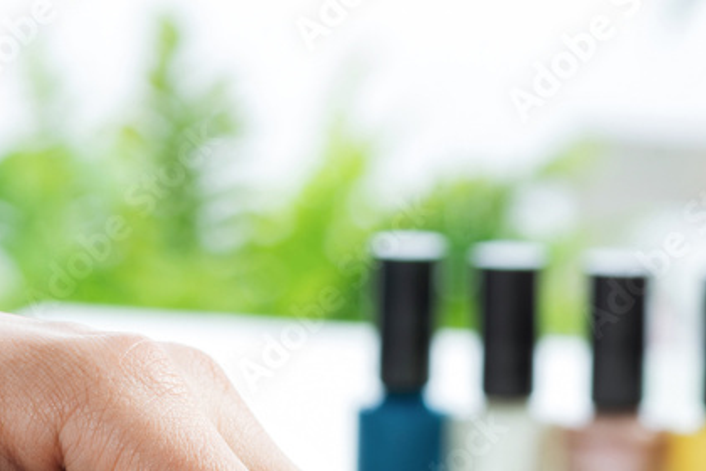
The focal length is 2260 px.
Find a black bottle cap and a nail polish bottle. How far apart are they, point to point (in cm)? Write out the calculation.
Black bottle cap: pixel (405, 305), depth: about 55.1 cm
Nail polish bottle: pixel (505, 414), depth: about 55.9 cm
Difference in the image plane: about 3.6 cm
Depth difference = 55.9 - 55.1 = 0.8 cm
Distance = sqrt(difference in the image plane^2 + depth difference^2) = sqrt(3.6^2 + 0.8^2) = 3.7 cm
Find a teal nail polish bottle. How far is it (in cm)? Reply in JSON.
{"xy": [404, 372], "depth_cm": 55.9}
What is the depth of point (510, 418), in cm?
55.8
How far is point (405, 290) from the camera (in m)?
0.55
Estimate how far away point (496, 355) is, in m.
0.55
